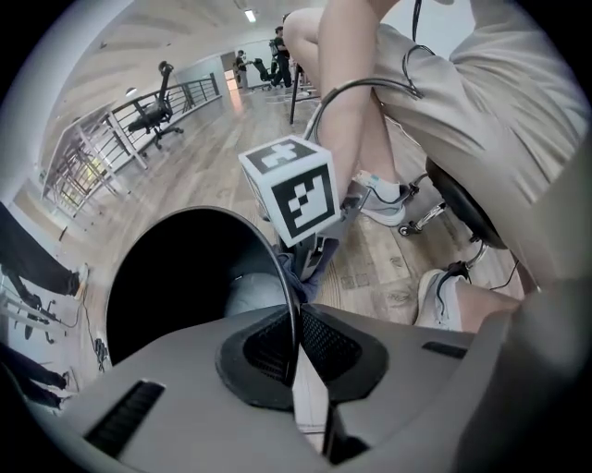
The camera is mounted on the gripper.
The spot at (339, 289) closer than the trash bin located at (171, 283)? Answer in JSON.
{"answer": false}
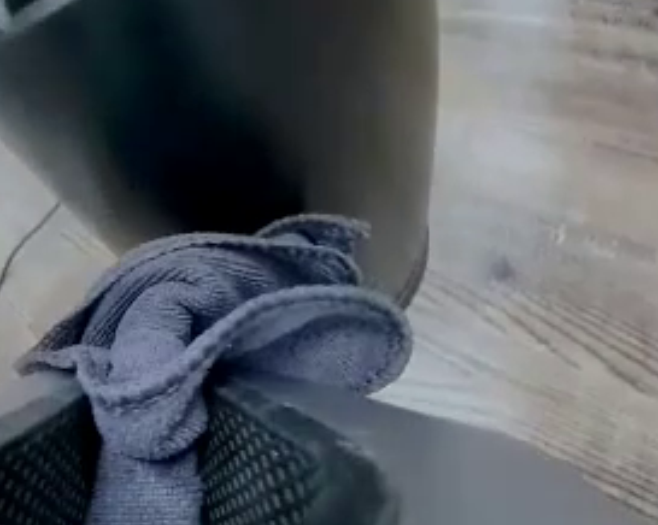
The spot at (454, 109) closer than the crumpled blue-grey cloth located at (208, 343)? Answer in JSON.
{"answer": false}
